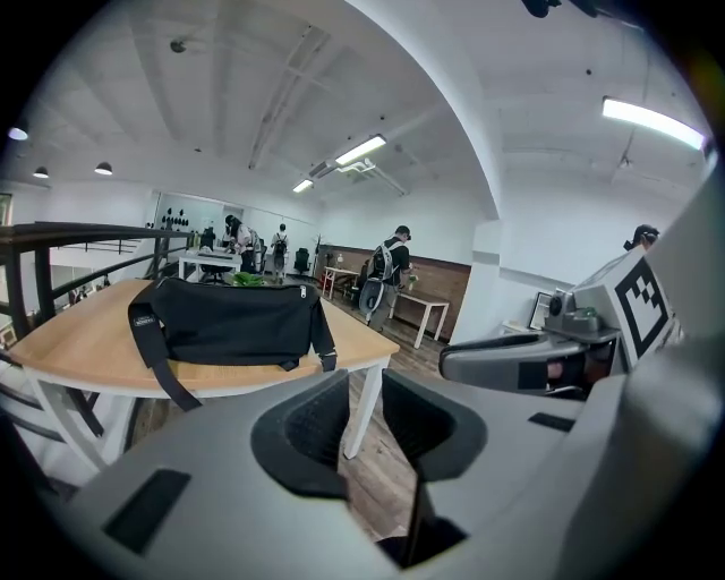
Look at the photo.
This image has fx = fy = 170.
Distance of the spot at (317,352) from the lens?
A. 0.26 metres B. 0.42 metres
B
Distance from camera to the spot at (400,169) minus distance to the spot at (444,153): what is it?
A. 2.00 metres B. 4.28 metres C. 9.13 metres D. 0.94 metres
D
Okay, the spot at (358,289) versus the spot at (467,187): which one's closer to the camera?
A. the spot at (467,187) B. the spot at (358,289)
A
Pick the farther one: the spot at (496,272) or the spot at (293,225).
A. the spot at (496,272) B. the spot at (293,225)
B
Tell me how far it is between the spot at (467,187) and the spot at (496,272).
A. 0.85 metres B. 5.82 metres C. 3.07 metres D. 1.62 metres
D
